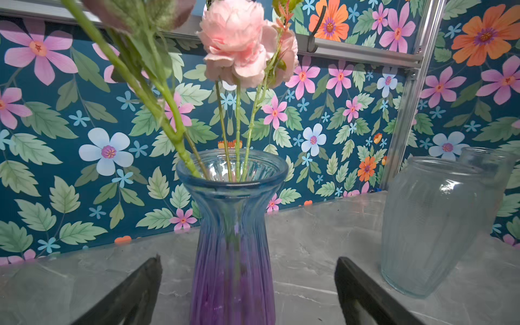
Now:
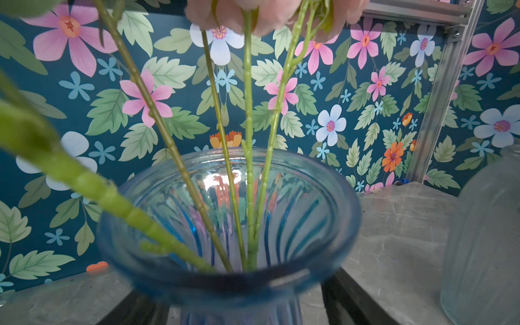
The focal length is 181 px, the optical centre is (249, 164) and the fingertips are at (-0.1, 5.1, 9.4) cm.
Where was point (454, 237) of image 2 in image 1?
[387, 223]
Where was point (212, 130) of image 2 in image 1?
[219, 138]
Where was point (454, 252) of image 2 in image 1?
[389, 234]
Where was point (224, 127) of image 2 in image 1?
[227, 136]
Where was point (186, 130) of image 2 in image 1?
[201, 137]
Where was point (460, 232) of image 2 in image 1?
[390, 219]
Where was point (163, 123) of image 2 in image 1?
[184, 130]
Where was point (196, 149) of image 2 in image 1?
[207, 150]
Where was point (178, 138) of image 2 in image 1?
[194, 142]
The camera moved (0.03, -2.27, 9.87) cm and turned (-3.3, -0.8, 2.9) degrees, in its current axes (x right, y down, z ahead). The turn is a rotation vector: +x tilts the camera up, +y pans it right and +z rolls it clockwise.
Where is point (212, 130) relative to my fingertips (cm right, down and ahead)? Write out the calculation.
Same point in image 1: (219, 138)
Lens distortion: small
Corrected for the turn = (219, 138) rotated by (3.3, 0.8, -2.9) degrees = (220, 129)
Shift in x = 220 - 212 = 8 px, too small to triangulate
Estimated depth ~ 33.1 cm
Right of the camera ~ -6.9 cm
Down from the camera ~ -5.8 cm
Offset = (right, down, depth) - fingertips = (-6.9, -5.8, 33.1) - (-0.1, 5.1, 9.4) = (-6.8, -10.9, 23.7) cm
Would closing now pinch that exact spot? no
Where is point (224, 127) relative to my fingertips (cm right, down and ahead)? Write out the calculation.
Same point in image 1: (227, 136)
Lens distortion: small
Corrected for the turn = (227, 136) rotated by (3.3, 0.8, -2.9) degrees = (228, 126)
Shift in x = 228 - 224 = 4 px, too small to triangulate
Estimated depth ~ 32.9 cm
Right of the camera ~ -4.7 cm
Down from the camera ~ -6.3 cm
Offset = (right, down, depth) - fingertips = (-4.7, -6.3, 32.9) - (-0.1, 5.1, 9.4) = (-4.6, -11.4, 23.5) cm
Would closing now pinch that exact spot? no
